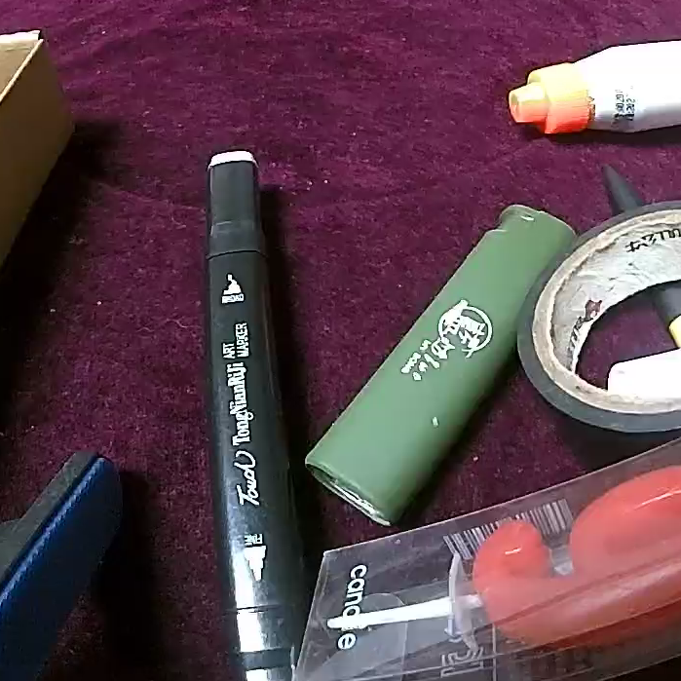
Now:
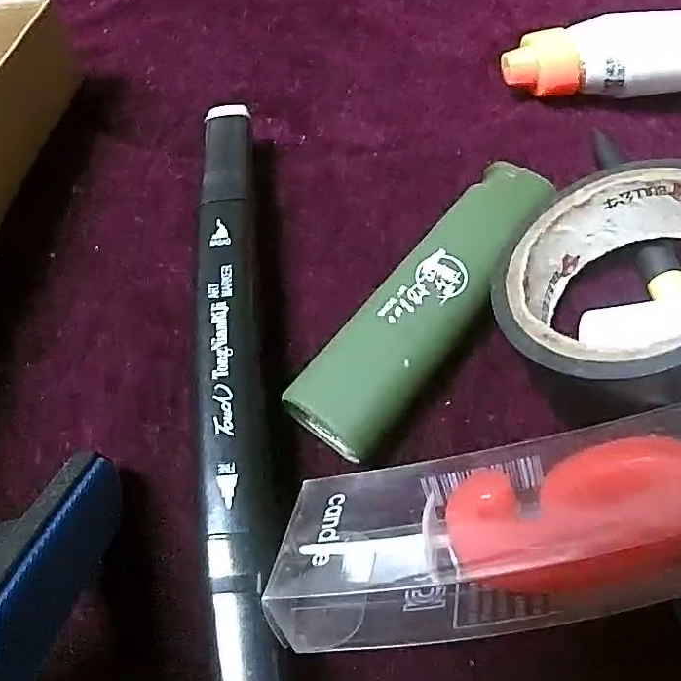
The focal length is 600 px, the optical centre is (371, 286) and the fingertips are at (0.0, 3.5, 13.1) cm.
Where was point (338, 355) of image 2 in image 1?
[361, 415]
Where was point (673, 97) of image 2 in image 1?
out of view
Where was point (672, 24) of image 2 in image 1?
[680, 56]
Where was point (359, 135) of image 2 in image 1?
[367, 179]
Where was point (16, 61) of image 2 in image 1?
[11, 103]
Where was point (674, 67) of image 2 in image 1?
out of view
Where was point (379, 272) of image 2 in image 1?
[398, 325]
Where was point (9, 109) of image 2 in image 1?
[4, 153]
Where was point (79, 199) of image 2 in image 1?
[77, 251]
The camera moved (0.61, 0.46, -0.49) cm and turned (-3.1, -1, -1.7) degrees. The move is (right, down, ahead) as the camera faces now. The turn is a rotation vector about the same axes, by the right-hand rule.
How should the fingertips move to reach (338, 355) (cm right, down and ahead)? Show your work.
Match in image 1: (361, 415)
Lens distortion: small
With the camera's turn undone = (361, 415) rotated by (3.1, 1, 1.7) degrees = (368, 381)
Disparity in x = 368 - 338 = 30 px
Pixels from centre = 368 - 371 = -3 px
Depth = (focal length * move right - pixels from centre * move ahead) / disparity = (600 * 0.61 - (-3) * (-0.49)) / 30 = (366 - 1.47) / 30 = 364.53 / 30 = 12.2 cm
Right of the camera = (x - centre x) * depth / focal length = (338 - 371) * 12.2 / 600 = -0.7 cm
Down from the camera = (y - centre y) * depth / focal length = (355 - 286) * 12.2 / 600 = 1.4 cm
From the fingertips = (right, down, depth) - fingertips = (-0.7, 1.4, 12.2) - (0.0, 3.5, 13.1) = (-0.7, -2.1, -0.9) cm
Would closing now pinch that exact spot? no
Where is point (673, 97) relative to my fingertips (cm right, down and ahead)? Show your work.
Match in image 1: out of view, so can't triangulate
Depth by eye ≈ 17.6 cm
Right of the camera ≈ 10.1 cm
Down from the camera ≈ -6.4 cm
From the fingertips = (right, down, depth) - fingertips = (10.1, -6.4, 17.6) - (0.0, 3.5, 13.1) = (10.1, -9.9, 4.5) cm
Would closing now pinch that exact spot? no
